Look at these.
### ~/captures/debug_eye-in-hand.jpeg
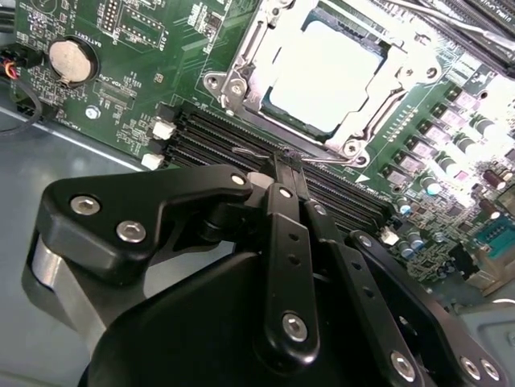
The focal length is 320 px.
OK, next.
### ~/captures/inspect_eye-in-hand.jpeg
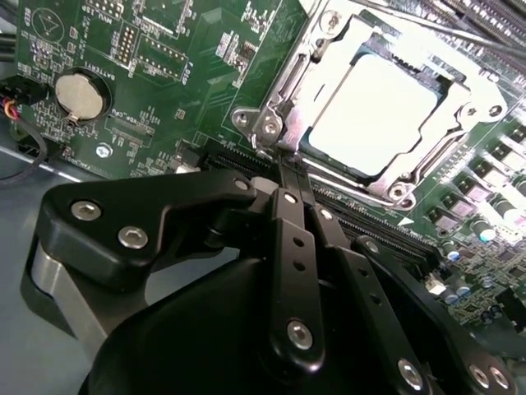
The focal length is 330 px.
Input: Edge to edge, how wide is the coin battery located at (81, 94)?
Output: Probably around 2.3 cm.
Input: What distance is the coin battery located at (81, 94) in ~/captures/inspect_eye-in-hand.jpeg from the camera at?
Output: Roughly 13.7 cm from the viewpoint.
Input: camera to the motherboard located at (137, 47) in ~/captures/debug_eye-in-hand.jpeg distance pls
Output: Roughly 15.6 cm from the viewpoint.
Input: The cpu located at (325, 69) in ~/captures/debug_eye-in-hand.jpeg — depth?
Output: About 15.1 cm.
